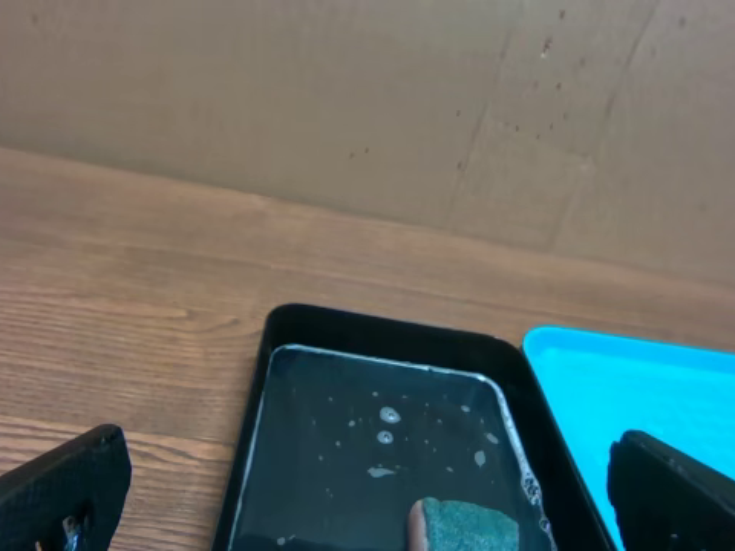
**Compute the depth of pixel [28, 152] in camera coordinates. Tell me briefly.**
The distance between the lens and pixel [28, 152] is 0.556 meters.

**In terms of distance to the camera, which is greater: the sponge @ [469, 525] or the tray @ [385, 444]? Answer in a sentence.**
Between the tray @ [385, 444] and the sponge @ [469, 525], the one that lies farther from the camera is the tray.

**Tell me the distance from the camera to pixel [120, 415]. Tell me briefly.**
The distance from the camera to pixel [120, 415] is 0.287 meters.

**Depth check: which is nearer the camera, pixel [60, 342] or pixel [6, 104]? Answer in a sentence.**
Between pixel [6, 104] and pixel [60, 342], the nearer to the camera turns out to be pixel [60, 342].

